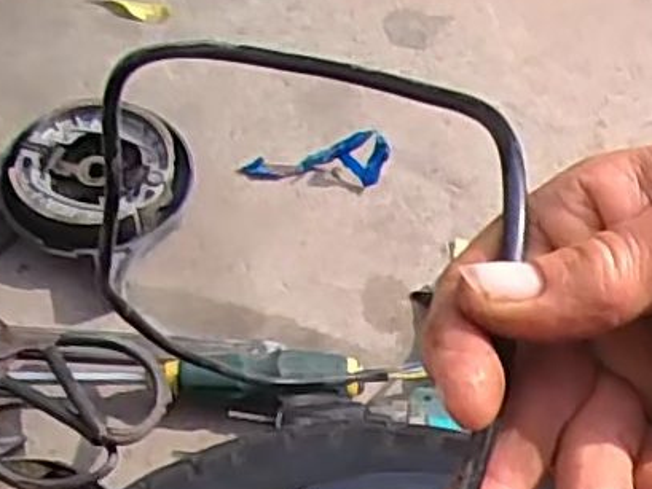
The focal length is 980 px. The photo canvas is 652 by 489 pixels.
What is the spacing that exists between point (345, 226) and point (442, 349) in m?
0.501

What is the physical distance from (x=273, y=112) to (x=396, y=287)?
0.172m

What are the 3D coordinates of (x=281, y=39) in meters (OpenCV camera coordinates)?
(-0.037, -0.171, 0.820)

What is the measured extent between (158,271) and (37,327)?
8.5 centimetres

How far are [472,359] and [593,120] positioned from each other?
661 millimetres

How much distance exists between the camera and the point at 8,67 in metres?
0.751

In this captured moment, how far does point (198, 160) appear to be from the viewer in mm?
701

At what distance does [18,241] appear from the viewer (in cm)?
64.7

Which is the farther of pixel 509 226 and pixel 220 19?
pixel 220 19

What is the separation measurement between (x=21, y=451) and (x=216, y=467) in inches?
7.91

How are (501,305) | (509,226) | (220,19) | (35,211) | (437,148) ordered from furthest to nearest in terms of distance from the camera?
(220,19) → (437,148) → (35,211) → (509,226) → (501,305)

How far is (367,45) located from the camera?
32.29 inches

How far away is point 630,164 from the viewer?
226 mm

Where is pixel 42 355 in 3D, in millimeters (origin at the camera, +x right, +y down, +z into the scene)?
(-169, 67, 602)

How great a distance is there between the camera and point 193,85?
74.4 centimetres

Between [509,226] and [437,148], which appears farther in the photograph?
[437,148]

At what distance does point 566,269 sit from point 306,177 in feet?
1.685

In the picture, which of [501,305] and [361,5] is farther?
[361,5]

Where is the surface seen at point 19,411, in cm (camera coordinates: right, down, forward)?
(-18.0, 9.9, 59.5)

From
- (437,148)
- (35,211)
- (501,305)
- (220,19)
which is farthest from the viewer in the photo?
(220,19)

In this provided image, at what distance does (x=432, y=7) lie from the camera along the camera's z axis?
0.851 m

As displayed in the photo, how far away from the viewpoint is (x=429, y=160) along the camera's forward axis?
28.81 inches

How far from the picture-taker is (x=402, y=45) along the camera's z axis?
81.8 cm
